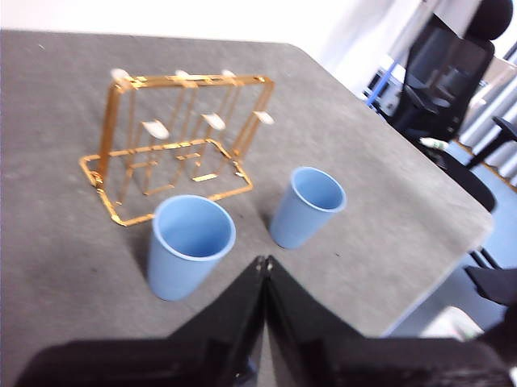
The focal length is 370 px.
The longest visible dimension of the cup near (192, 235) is 11.1 centimetres.
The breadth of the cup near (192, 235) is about 7.7 centimetres.
